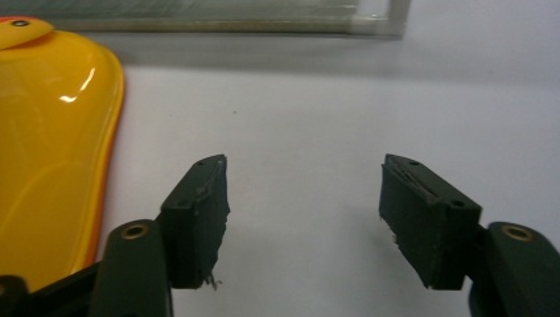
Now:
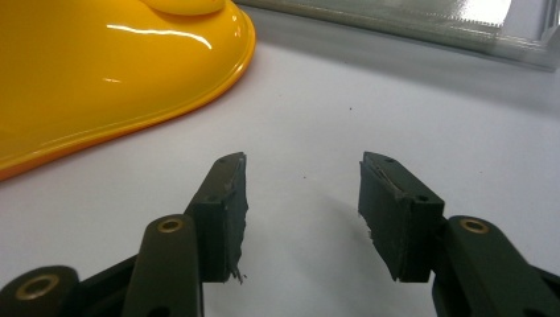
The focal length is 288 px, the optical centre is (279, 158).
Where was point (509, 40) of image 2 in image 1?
[360, 18]
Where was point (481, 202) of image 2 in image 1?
[349, 172]
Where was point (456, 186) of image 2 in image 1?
[328, 163]
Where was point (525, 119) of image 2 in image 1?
[381, 87]
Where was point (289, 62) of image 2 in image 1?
[174, 81]
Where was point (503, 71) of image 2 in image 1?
[363, 47]
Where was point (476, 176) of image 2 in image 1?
[344, 149]
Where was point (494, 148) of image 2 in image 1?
[358, 119]
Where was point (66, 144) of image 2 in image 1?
out of view
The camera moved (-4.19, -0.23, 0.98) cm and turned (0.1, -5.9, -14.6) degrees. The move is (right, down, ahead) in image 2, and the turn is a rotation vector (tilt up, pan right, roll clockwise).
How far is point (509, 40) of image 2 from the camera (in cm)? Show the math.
In image 1: (360, 18)
Lens distortion: small
With the camera's turn undone = (360, 18) rotated by (-0.1, 5.9, 14.6) degrees = (427, 43)
Disparity in x = 427 - 509 = -82 px
Pixels from centre = 427 - 279 = 148 px
Depth = (focal length * move right - pixels from centre * move ahead) / disparity = (288 * (-4.19) - 148 * 0.98) / (-82) = (-1206.72 - 145.04) / (-82) = -1351.76 / (-82) = 16.5 cm
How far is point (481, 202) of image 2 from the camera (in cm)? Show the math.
In image 1: (349, 172)
Lens distortion: small
With the camera's turn undone = (349, 172) rotated by (-0.1, 5.9, 14.6) degrees = (375, 194)
Disparity in x = 375 - 481 = -106 px
Pixels from centre = 375 - 279 = 96 px
Depth = (focal length * move right - pixels from centre * move ahead) / disparity = (288 * (-4.19) - 96 * 0.98) / (-106) = (-1206.72 - 94.08) / (-106) = -1300.8 / (-106) = 12.3 cm
